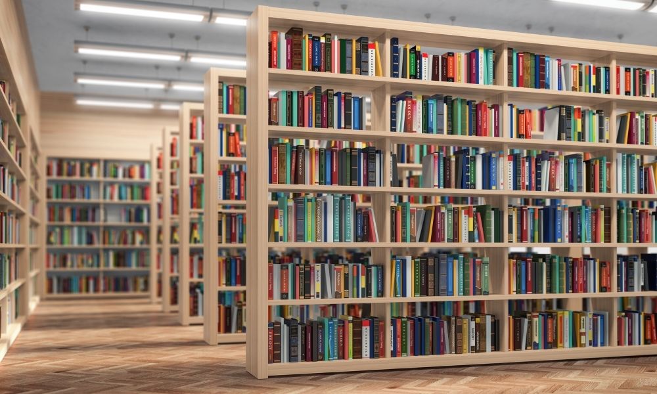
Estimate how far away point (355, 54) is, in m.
5.39
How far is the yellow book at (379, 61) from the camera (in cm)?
546.5
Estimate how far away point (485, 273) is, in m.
5.68
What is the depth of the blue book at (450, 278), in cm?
559.4
